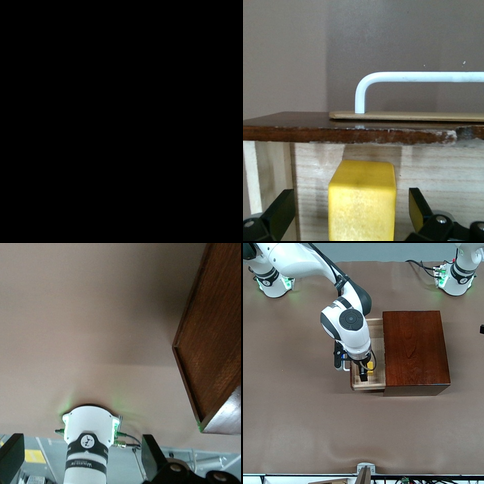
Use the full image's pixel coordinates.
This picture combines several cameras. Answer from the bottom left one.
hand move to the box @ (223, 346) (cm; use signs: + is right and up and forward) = (17, 8, 10)
